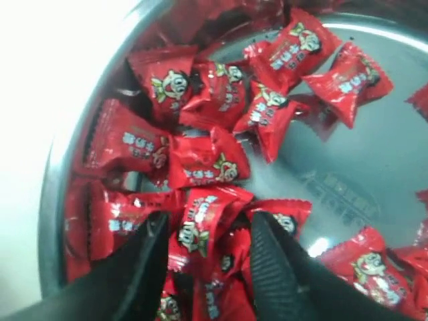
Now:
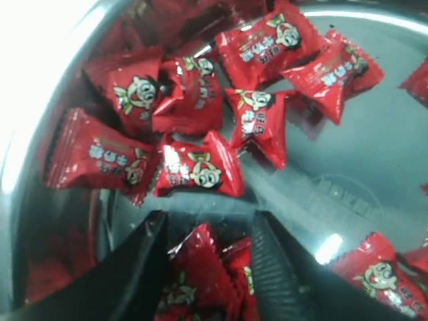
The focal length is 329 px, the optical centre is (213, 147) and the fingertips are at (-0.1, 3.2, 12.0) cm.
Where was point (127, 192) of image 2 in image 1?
[152, 175]
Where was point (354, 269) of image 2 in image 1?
[348, 258]
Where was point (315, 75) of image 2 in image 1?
[333, 83]
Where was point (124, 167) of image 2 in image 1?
[151, 153]
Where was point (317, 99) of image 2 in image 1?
[334, 104]
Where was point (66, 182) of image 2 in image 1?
[103, 164]
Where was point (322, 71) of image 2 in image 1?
[340, 79]
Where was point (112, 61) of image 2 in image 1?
[152, 54]
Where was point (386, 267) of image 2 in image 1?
[376, 256]
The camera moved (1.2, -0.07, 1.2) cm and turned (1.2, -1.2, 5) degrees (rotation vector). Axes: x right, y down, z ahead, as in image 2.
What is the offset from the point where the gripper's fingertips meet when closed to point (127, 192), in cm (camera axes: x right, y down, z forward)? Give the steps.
In image 1: (152, 175)
Lens distortion: small
With the camera's turn undone = (152, 175) rotated by (-1.2, 1.2, -5) degrees = (162, 187)
Shift in x = 162 - 127 = 35 px
Pixels from centre = 162 - 213 = -51 px
Depth = (focal length * move right - pixels from centre * move ahead) / shift = (329 * 1.2 - (-51) * 1.2) / 35 = (394.8 - (-61.2)) / 35 = 456 / 35 = 13.0 cm
Right of the camera = (x - centre x) * depth / focal length = (127 - 213) * 13.0 / 329 = -3.4 cm
Down from the camera = (y - centre y) * depth / focal length = (192 - 147) * 13.0 / 329 = 1.8 cm
From the fingertips = (right, down, depth) - fingertips = (-3.4, 1.8, 13.0) - (-0.1, 3.2, 12.0) = (-3.3, -1.4, 1.0) cm
Between the fingers? maybe
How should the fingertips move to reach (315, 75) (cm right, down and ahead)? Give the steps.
In image 1: (333, 83)
Lens distortion: small
With the camera's turn undone = (333, 83) rotated by (-1.2, 1.2, -5) degrees = (335, 79)
Shift in x = 335 - 315 = 20 px
Pixels from centre = 335 - 213 = 122 px
Depth = (focal length * move right - pixels from centre * move ahead) / shift = (329 * 1.2 - 122 * 1.2) / 20 = (394.8 - 146.4) / 20 = 248.4 / 20 = 12.4 cm
Right of the camera = (x - centre x) * depth / focal length = (315 - 213) * 12.4 / 329 = 3.8 cm
Down from the camera = (y - centre y) * depth / focal length = (75 - 147) * 12.4 / 329 = -2.7 cm
From the fingertips = (right, down, depth) - fingertips = (3.8, -2.7, 12.4) - (-0.1, 3.2, 12.0) = (3.9, -5.9, 0.4) cm
Between the fingers? no
